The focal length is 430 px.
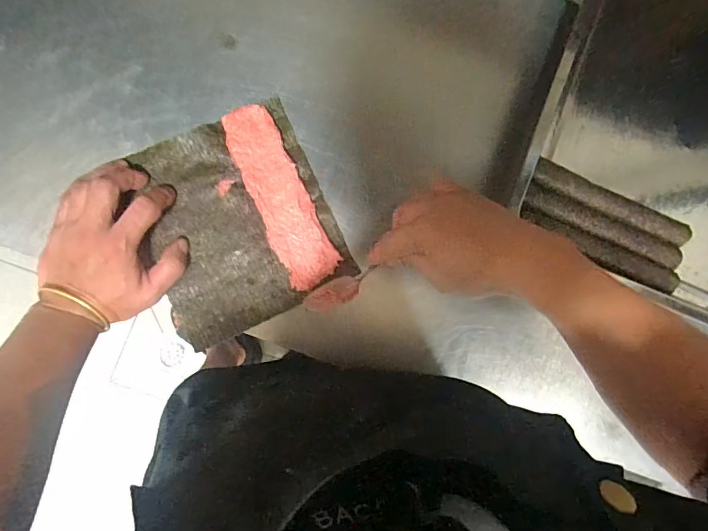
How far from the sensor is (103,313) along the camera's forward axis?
39.2 centimetres

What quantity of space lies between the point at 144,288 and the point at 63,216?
95mm

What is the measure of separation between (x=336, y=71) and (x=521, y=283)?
299mm

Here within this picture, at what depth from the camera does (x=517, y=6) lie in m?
0.482

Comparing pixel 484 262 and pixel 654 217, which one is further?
pixel 654 217

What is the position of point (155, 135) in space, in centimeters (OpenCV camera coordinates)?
(-19.8, -12.9, 42.9)

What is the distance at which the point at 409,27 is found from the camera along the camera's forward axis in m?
0.480

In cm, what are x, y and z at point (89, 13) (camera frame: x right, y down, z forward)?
(-26.1, -24.8, 42.4)

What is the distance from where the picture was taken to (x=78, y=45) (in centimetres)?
42.0

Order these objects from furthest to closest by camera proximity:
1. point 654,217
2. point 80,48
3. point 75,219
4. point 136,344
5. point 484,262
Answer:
point 136,344, point 654,217, point 80,48, point 75,219, point 484,262

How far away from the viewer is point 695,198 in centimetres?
51.3

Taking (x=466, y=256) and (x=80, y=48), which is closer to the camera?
(x=466, y=256)

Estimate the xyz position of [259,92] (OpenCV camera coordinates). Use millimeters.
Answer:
(-98, -179, 446)

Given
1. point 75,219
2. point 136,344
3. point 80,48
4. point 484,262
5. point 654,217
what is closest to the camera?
point 484,262

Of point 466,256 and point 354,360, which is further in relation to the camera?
point 354,360

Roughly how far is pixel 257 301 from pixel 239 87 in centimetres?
22.1

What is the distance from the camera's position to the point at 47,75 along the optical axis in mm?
416

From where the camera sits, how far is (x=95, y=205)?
0.378 meters

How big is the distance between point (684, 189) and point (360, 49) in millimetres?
416

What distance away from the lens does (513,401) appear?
1.572 feet

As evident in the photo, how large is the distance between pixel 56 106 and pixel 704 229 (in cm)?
72.1

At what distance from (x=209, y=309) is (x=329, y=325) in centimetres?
12.8

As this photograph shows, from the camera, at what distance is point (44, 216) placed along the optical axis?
417 mm
